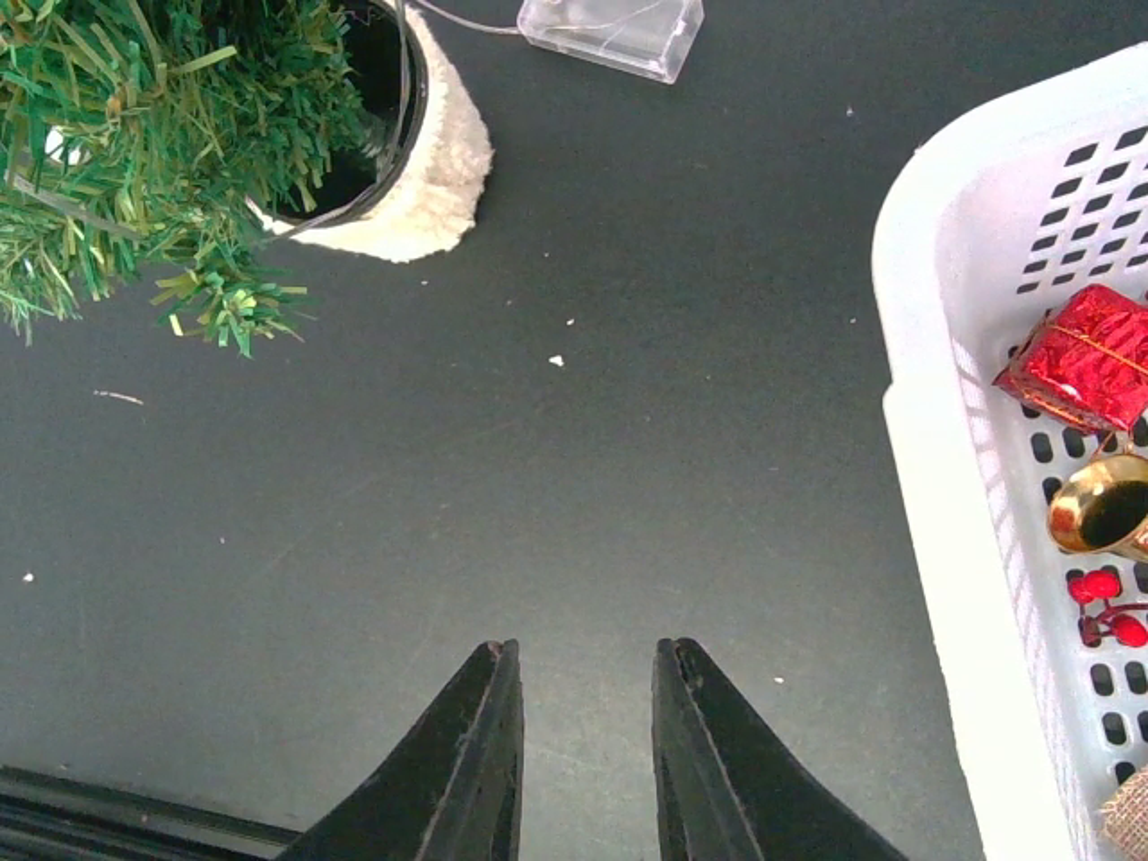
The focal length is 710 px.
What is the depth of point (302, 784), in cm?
35.1
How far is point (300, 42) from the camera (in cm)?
20.2
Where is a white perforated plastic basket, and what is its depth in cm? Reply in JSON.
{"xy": [1017, 210], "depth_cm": 18.6}
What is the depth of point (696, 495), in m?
0.288
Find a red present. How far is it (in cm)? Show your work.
Position in the image: (1078, 368)
Edge pixels: (1057, 416), (1128, 300)
Size in the image = sqrt((1128 - 1057)**2 + (416 - 300)**2) = 136 px
True size ~ 4.0 cm
Depth = focal length * true size / size in the image = 710 * 4.0 / 136 = 20.9 cm
